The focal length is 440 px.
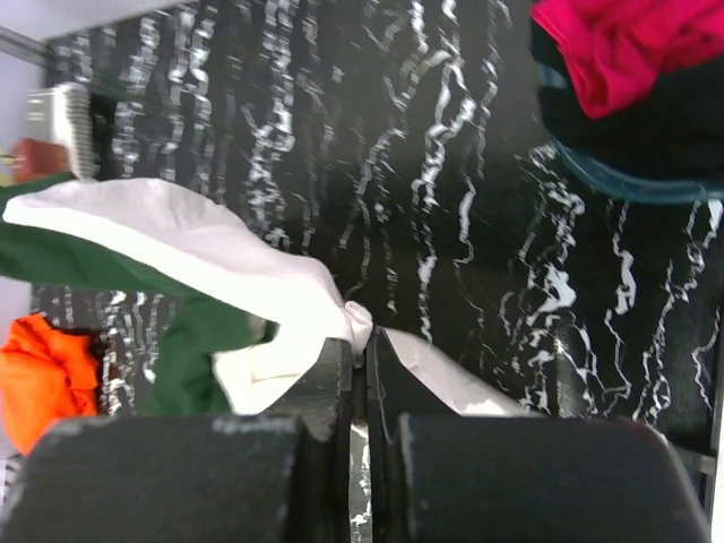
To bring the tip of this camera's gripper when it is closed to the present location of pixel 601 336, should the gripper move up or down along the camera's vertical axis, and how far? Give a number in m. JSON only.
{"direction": "down", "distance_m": 0.033}

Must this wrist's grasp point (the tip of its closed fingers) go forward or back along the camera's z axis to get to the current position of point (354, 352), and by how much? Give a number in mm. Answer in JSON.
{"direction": "back", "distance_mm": 33}

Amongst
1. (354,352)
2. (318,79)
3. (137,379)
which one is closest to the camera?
(354,352)

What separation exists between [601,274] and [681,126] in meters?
0.14

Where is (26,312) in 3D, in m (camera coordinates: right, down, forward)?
(-0.602, 0.065, 0.776)

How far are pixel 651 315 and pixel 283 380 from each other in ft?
1.00

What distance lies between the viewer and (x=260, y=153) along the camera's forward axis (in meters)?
0.55

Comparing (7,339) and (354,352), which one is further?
(7,339)

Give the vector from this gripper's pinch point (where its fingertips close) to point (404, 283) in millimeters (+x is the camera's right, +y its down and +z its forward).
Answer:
(41, -12, 313)

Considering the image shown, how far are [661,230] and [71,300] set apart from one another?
81.0cm

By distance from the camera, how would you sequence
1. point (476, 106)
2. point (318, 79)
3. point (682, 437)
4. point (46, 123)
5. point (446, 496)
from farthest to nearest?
1. point (46, 123)
2. point (318, 79)
3. point (476, 106)
4. point (682, 437)
5. point (446, 496)

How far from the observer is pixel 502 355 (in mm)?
418

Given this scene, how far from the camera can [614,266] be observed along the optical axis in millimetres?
377

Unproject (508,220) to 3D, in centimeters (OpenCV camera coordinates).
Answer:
(13.4, -5.3, 41.6)

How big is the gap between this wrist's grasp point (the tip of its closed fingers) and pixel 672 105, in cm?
27.4

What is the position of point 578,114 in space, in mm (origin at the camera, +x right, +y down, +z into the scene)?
(150, -114, 311)

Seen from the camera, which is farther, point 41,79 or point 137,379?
point 41,79

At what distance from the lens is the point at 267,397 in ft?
1.10

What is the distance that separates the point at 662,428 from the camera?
1.185 feet

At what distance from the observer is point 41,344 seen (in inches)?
27.77

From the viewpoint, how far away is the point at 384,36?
1.554 feet

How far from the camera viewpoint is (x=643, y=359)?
1.206 feet

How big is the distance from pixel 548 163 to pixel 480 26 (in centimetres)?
15.4

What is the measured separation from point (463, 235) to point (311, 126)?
0.729 feet

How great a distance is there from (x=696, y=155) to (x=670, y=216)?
9.2 cm

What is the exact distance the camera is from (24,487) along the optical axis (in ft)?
0.10

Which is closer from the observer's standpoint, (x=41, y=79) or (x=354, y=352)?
(x=354, y=352)
